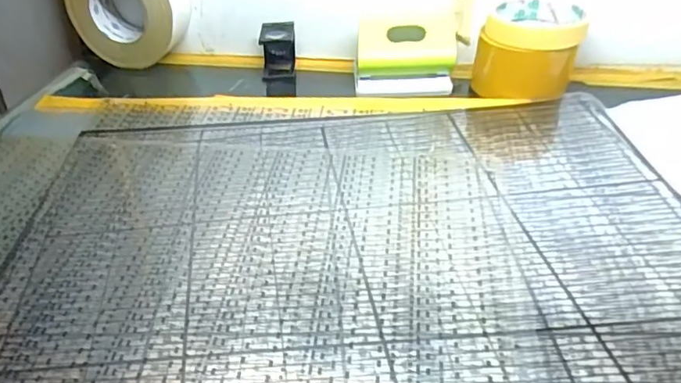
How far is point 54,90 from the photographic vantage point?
660 millimetres

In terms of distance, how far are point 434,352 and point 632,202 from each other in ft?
0.736

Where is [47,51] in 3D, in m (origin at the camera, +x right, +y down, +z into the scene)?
(-0.543, -0.261, 0.957)

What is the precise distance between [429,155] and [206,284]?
24.2 centimetres

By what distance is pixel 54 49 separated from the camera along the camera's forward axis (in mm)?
967

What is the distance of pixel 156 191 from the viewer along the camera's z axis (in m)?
0.467

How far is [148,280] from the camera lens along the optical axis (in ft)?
1.216

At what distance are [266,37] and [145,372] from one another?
1.498 ft

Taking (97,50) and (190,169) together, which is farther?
(97,50)

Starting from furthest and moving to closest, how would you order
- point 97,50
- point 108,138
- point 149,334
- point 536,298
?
point 97,50
point 108,138
point 536,298
point 149,334

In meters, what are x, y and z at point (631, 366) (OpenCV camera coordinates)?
(0.158, 0.099, 0.331)

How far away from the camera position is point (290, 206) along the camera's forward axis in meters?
0.449

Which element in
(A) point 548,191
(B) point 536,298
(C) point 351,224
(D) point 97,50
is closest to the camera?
(B) point 536,298

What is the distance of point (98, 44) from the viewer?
68.3 cm

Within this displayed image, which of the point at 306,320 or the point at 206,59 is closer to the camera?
the point at 306,320

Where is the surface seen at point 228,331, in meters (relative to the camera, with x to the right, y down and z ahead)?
(-0.071, 0.089, 0.334)

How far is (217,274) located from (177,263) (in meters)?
0.035

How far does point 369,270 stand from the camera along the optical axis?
0.388 m

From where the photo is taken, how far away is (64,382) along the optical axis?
0.973 feet

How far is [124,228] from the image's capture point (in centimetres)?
42.0

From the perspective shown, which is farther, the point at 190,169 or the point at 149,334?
the point at 190,169

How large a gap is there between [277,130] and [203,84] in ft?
0.891

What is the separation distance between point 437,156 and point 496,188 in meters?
0.062
